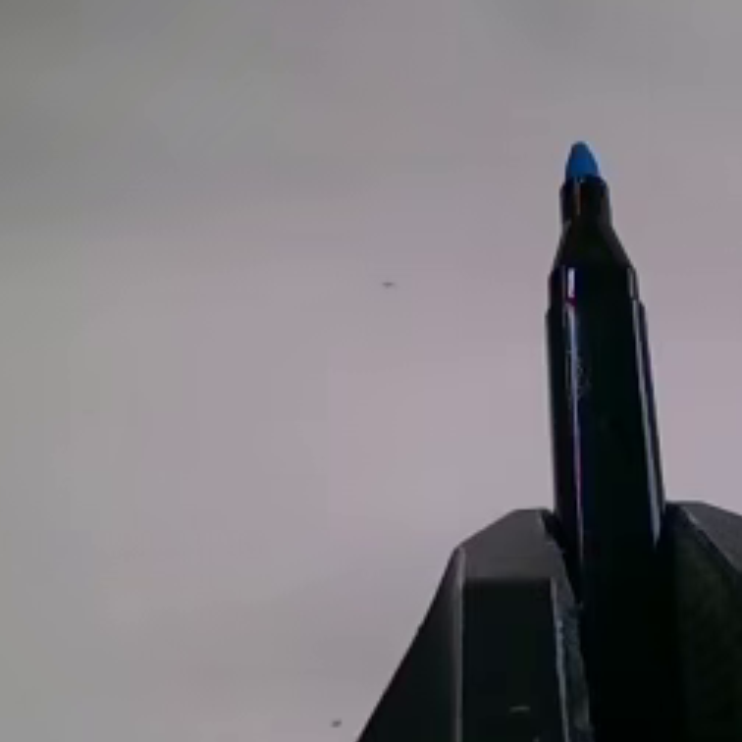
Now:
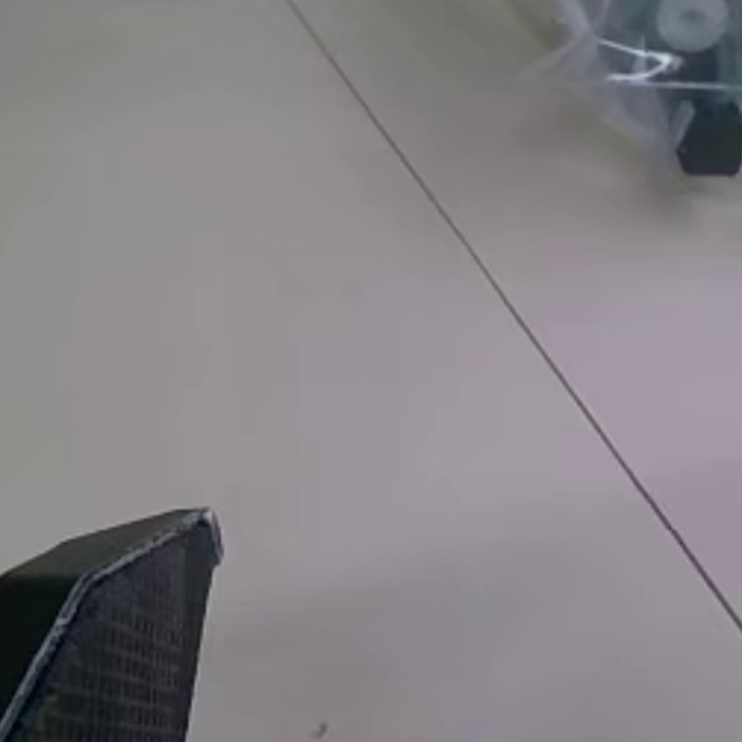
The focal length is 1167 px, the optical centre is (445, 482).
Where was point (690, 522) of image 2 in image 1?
out of view
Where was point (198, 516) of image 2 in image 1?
moved
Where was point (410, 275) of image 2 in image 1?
out of view
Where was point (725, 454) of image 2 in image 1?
out of view
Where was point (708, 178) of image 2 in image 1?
out of view
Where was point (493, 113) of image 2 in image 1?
out of view
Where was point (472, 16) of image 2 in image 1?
out of view
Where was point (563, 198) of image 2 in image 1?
out of view
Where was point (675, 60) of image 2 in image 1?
out of view
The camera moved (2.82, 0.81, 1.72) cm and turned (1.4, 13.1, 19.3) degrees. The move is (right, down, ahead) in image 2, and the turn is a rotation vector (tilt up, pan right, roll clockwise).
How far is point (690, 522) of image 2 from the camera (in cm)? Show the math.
Same point in image 1: out of view, so can't triangulate
Depth: about 29.1 cm
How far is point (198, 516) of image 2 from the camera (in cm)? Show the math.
Same point in image 1: it moved, so can't triangulate
Depth: about 10.3 cm
